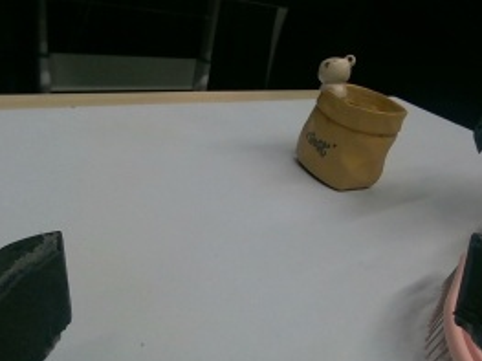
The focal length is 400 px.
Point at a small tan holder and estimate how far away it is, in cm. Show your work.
Location: (352, 125)
Opposite edges: (309, 121), (387, 153)
Size in pixels = sqrt((387 - 309)^2 + (153 - 121)^2) = 84 px
Physical size ≈ 7.4 cm
Depth = focal length * physical size / size in pixels = 400 * 7.4 / 84 = 35.2 cm
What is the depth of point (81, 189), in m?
0.284
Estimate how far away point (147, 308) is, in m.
0.206
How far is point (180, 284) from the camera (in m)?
0.225
